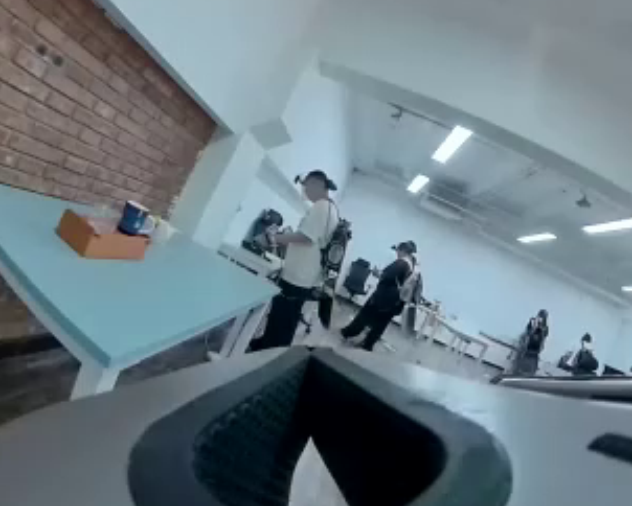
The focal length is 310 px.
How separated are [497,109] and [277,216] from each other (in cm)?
234.7

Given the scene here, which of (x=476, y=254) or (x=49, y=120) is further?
(x=476, y=254)

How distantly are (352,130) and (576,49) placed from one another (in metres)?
3.483

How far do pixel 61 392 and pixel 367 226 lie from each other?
16.900ft

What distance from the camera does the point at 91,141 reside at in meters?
0.985

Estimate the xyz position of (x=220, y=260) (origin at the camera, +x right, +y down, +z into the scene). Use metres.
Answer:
(-0.474, 0.044, 1.551)

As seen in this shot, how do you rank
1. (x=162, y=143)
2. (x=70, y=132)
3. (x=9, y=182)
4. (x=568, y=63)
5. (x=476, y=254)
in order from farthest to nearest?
(x=476, y=254) > (x=568, y=63) > (x=162, y=143) > (x=70, y=132) > (x=9, y=182)

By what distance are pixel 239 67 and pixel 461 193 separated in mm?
5003

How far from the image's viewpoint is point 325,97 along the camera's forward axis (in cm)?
285.2

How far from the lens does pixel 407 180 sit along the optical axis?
18.173 ft

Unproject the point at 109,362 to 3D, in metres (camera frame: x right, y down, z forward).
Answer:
(-0.317, 0.182, 0.440)

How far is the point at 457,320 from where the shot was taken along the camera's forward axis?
181.66 inches

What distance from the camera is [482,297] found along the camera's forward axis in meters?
5.439

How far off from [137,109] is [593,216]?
17.740ft

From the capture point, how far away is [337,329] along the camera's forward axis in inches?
172.89

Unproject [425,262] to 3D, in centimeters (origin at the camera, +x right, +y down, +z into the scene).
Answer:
(196.7, 19.8, 558.4)

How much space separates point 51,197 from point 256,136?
1221mm

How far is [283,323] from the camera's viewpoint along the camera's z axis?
235.0cm

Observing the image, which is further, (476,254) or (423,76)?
(476,254)

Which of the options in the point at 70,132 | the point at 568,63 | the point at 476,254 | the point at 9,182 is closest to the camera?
the point at 9,182

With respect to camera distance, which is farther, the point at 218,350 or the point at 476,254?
the point at 476,254

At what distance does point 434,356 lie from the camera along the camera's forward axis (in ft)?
15.887

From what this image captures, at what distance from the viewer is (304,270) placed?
7.508 ft
